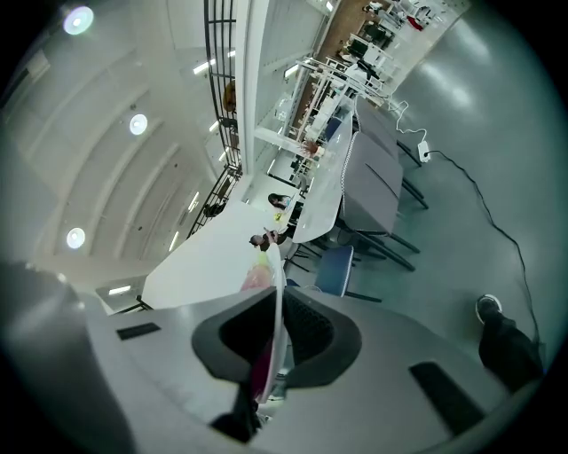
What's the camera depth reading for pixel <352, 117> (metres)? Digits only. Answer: 0.88
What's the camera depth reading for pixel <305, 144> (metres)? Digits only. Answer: 1.31
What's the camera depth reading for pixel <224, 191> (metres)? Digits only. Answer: 5.47
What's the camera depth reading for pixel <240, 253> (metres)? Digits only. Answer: 3.52
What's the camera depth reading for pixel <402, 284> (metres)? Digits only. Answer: 0.72
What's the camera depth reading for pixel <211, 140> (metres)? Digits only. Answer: 6.12
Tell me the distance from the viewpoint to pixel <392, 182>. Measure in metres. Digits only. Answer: 0.47
